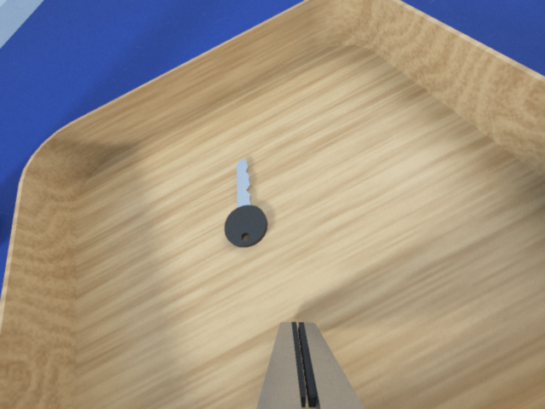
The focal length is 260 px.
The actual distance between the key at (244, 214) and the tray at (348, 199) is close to 4.9 cm.
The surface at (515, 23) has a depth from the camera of 14.9 cm.
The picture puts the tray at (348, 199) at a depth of 11.9 cm.
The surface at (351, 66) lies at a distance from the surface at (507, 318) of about 14.7 cm.
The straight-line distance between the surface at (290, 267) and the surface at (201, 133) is 10.5 cm.
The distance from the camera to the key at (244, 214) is 12.6 cm.
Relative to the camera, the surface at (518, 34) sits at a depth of 14.5 cm.
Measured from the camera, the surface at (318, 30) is 16.4 cm away.
